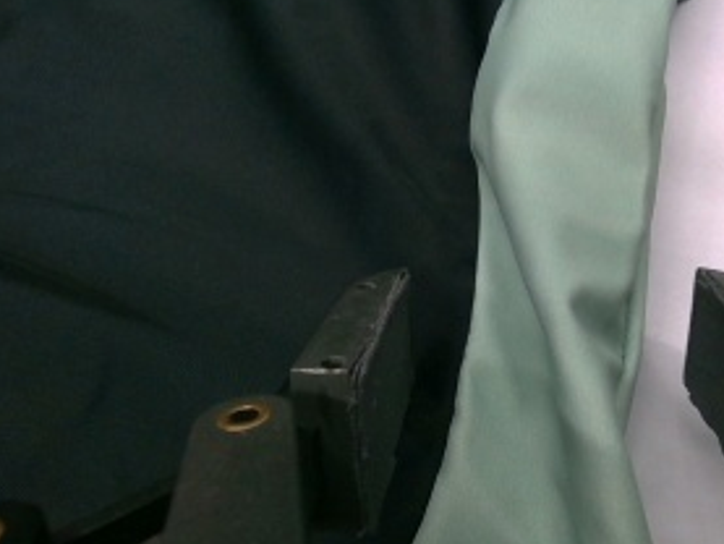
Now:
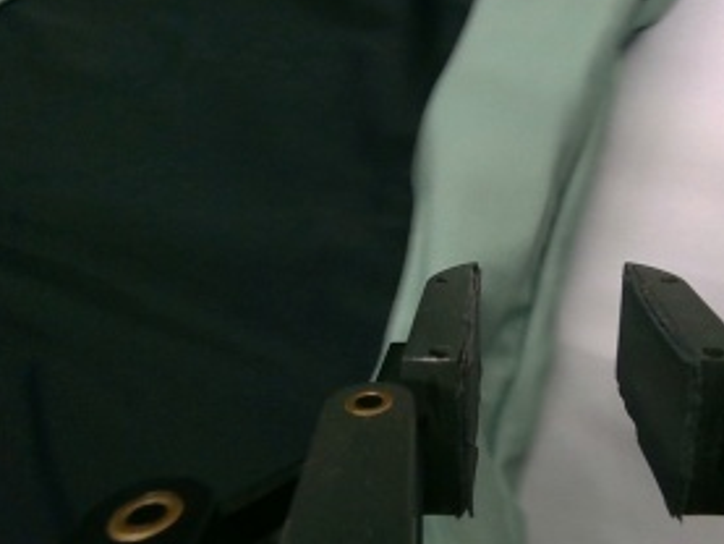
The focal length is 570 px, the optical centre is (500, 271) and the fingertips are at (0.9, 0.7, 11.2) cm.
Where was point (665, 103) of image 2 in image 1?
[712, 93]
